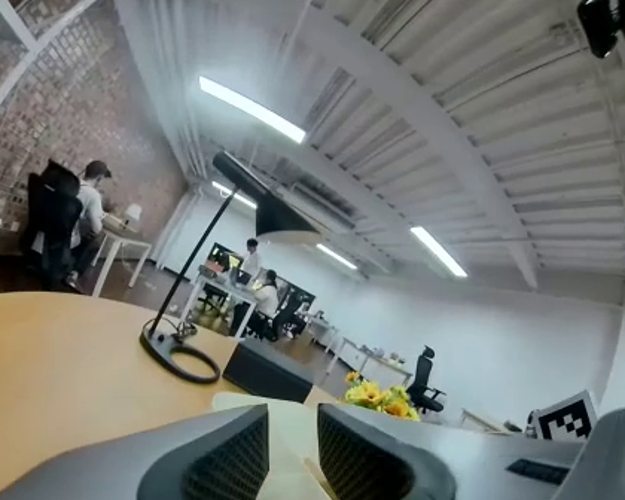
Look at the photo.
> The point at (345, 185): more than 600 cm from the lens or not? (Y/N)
N
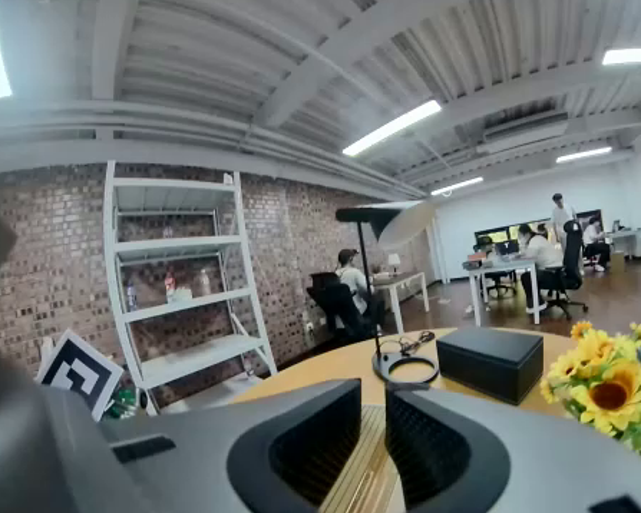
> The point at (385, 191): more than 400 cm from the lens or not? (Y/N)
Y
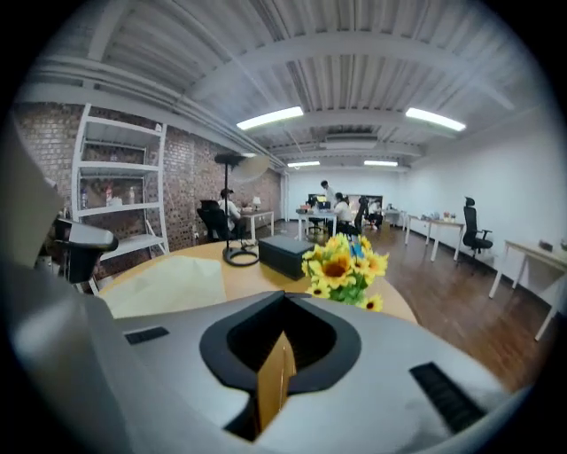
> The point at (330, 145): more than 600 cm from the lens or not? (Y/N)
N
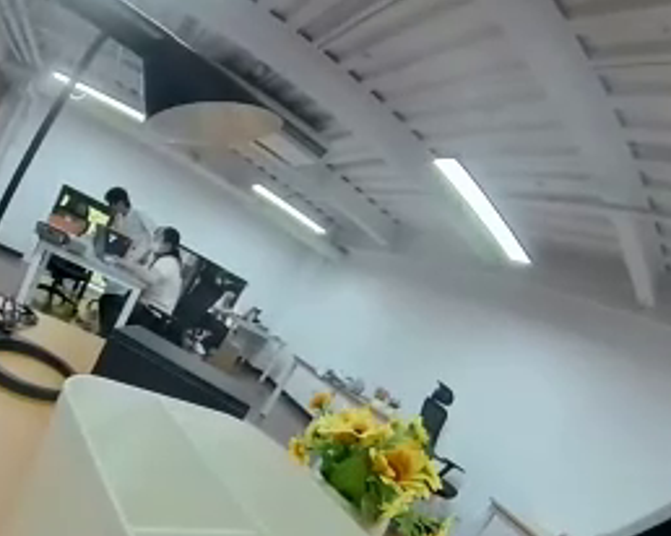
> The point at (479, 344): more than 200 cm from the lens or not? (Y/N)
Y
